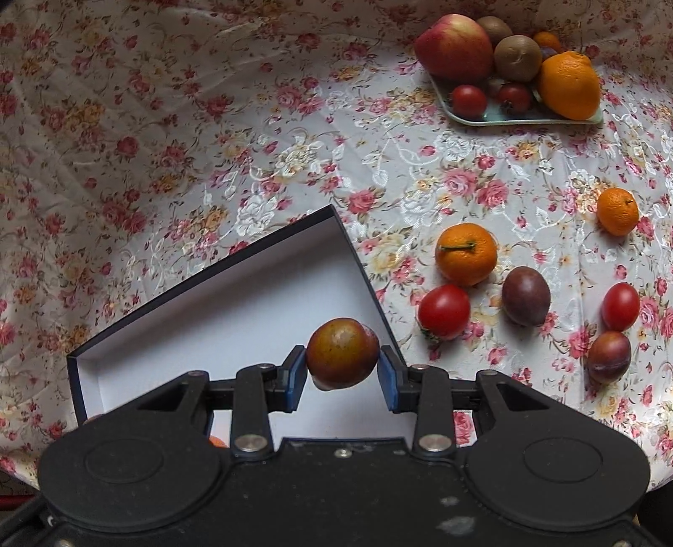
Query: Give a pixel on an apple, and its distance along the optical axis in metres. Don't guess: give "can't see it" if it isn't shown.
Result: 454,46, 0.205 m
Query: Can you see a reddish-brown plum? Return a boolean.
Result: true
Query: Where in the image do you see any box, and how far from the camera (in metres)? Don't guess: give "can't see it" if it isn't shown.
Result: 231,320, 0.234 m
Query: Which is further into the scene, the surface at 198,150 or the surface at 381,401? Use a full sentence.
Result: When the surface at 198,150 and the surface at 381,401 are compared by camera distance, the farther is the surface at 198,150.
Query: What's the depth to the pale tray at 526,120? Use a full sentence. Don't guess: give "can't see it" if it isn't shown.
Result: The distance from the camera to the pale tray at 526,120 is 0.223 m.
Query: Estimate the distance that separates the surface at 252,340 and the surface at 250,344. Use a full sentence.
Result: The 3D distance between the surface at 252,340 and the surface at 250,344 comes to 0.004 m.
